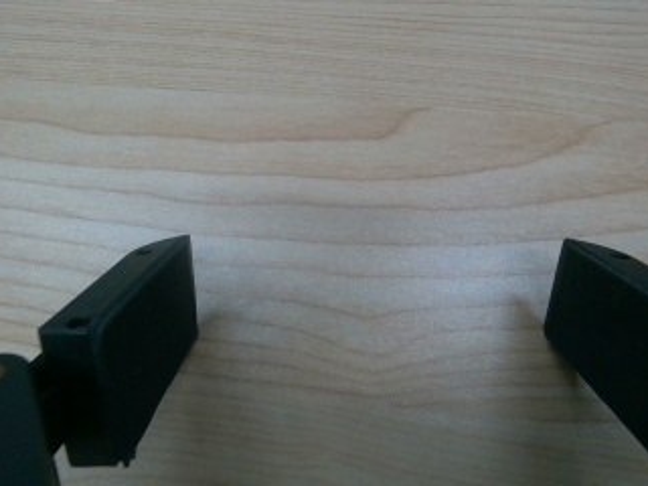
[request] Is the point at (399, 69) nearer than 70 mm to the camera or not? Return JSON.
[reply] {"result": false}
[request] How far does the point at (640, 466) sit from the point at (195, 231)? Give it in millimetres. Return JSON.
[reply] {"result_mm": 135}
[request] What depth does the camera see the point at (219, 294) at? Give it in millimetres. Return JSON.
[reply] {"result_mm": 126}
